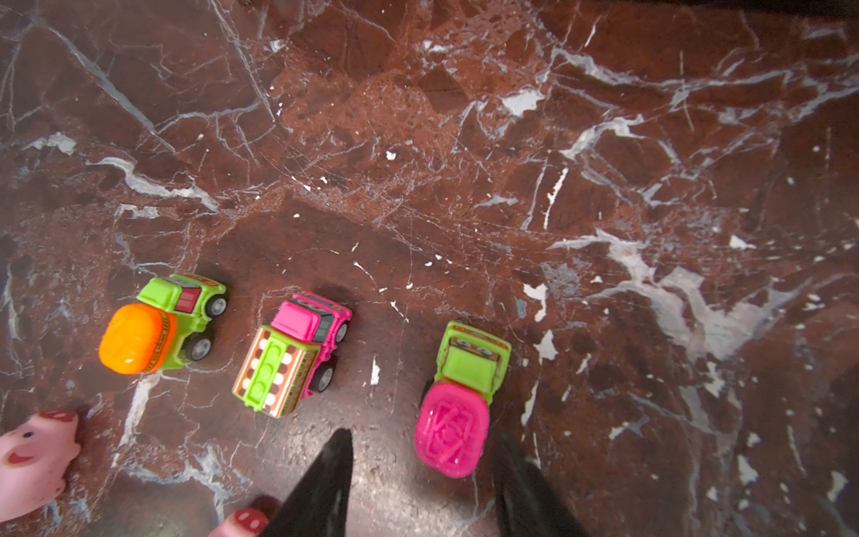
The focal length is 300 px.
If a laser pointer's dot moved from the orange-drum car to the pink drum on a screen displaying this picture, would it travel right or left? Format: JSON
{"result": "right"}
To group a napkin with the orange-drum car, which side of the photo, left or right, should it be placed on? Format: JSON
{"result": "left"}
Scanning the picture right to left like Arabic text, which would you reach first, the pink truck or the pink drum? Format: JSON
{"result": "the pink drum"}
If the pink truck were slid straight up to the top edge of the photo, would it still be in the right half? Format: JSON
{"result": "no"}
